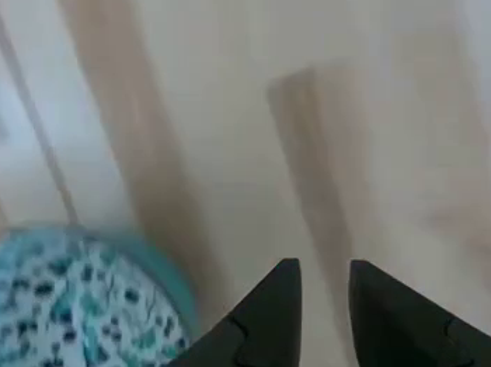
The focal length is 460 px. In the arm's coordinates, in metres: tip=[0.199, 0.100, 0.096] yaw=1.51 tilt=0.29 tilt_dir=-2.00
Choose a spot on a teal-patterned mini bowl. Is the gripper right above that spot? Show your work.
Teal-patterned mini bowl: pixel (84, 306)
Going straight down, the gripper lands at: (367, 185)
Gap right in the image ≈ -0.144 m
Gap up in the image ≈ -0.072 m
Image right, in the arm's axes = (cos(yaw), sin(yaw)) = (cos(1.51), sin(1.51)) = (0.061, 0.998)
Image up, in the arm's axes = (-sin(yaw), cos(yaw)) = (-0.998, 0.061)
Move = gap right × image right + gap up × image up = -0.144 × (0.061, 0.998) + (-0.072) × (-0.998, 0.061) = (0.063, -0.148) m
Goal = tip + move = (0.199, 0.100) + (0.063, -0.148) = (0.262, -0.048) m
Distance to move = √(0.063² + (-0.148)²) = 0.161 m
Lined up (within 0.02 m)? 0.161 ≥ 0.02, so no
